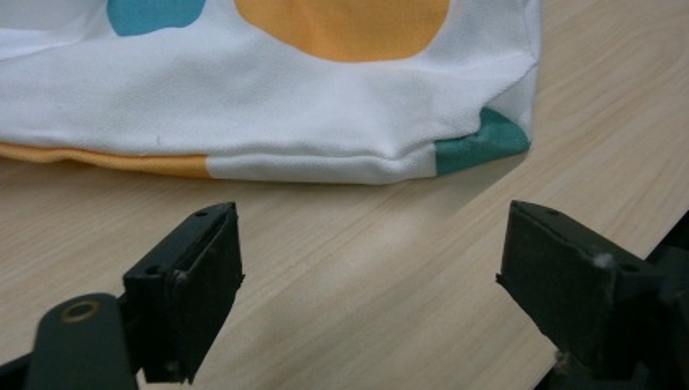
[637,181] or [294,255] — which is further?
[637,181]

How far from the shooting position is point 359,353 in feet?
0.37

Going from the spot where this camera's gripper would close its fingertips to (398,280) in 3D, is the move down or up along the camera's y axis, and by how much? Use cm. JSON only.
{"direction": "down", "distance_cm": 2.3}

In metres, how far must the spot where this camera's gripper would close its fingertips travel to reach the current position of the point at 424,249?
0.03

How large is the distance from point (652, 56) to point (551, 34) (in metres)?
0.06

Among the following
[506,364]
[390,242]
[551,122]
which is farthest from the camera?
[551,122]

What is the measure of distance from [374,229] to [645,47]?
0.686 feet

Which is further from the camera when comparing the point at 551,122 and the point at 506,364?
the point at 551,122

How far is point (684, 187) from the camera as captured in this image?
0.506 ft

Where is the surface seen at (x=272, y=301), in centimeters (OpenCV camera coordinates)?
(-2.5, 3.7, 12.2)

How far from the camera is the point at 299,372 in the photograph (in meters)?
0.11

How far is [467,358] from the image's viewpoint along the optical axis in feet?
0.37

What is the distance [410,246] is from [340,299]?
0.03 meters

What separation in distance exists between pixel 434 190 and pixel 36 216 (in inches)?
6.41

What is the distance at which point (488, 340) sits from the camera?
117 mm

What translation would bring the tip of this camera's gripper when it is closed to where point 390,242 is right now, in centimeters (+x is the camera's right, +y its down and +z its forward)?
(0.8, 1.1, 2.2)

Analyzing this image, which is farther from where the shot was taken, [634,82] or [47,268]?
[634,82]

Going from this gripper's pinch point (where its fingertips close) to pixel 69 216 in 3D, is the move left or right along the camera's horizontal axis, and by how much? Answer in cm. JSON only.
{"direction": "left", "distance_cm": 12.0}

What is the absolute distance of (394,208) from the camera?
0.14m

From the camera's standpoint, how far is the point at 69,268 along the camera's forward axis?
127mm

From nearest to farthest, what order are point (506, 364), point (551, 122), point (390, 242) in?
point (506, 364), point (390, 242), point (551, 122)

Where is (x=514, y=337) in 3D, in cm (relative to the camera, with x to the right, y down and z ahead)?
(5.7, 4.8, 11.8)

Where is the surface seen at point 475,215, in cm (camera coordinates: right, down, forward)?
(5.3, 0.8, 14.3)

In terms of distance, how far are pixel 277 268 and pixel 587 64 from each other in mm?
205

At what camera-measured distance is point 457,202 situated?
0.486 ft

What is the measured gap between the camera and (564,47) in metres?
0.21
